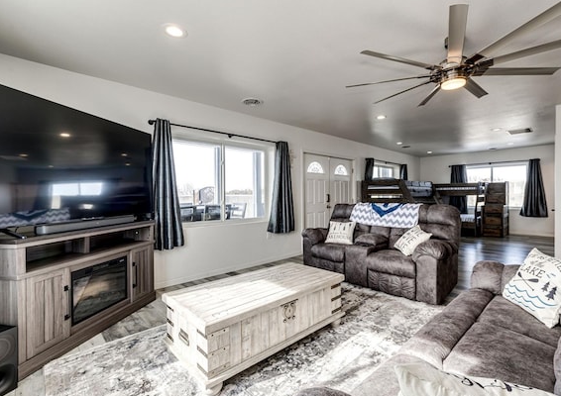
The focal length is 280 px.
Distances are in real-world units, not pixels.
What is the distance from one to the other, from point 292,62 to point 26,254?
2.86 metres

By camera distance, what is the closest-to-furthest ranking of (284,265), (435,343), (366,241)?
(435,343), (284,265), (366,241)

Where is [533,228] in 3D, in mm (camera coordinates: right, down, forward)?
(7183, 858, 7786)

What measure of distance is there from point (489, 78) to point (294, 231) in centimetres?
377

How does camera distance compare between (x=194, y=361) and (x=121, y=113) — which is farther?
(x=121, y=113)

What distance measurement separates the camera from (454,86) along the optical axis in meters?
2.28

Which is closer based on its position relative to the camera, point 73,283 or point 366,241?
point 73,283

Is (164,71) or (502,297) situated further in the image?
(164,71)

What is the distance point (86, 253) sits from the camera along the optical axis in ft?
8.19

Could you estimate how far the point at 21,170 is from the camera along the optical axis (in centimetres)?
211

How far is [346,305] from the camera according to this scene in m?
3.03

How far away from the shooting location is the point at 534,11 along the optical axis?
6.54ft

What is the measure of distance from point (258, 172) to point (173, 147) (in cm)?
163

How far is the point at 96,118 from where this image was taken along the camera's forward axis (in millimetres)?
2712

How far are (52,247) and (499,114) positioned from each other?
6346mm

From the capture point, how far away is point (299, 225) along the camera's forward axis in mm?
5641

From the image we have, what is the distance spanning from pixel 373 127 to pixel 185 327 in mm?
4956

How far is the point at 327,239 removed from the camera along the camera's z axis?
165 inches

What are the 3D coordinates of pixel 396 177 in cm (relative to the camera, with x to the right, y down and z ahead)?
(387, -67, 918)

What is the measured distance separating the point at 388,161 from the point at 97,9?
25.7 ft

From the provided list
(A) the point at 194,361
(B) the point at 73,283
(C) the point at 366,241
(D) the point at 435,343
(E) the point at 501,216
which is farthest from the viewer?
(E) the point at 501,216

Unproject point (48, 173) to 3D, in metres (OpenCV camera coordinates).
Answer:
(-1.89, -0.20, 2.28)

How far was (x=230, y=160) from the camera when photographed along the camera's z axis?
4650 millimetres
